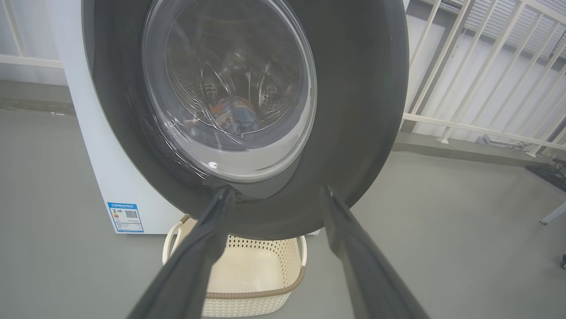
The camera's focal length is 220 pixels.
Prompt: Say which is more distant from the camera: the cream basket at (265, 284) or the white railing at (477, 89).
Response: The white railing

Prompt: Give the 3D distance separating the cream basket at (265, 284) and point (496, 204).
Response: About 1262 millimetres

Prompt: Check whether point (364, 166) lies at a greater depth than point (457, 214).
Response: No

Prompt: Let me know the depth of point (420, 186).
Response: About 1081 millimetres

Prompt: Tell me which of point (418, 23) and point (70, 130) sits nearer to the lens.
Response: Point (70, 130)

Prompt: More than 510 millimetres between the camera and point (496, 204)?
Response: Yes

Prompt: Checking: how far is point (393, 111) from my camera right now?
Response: About 224 millimetres

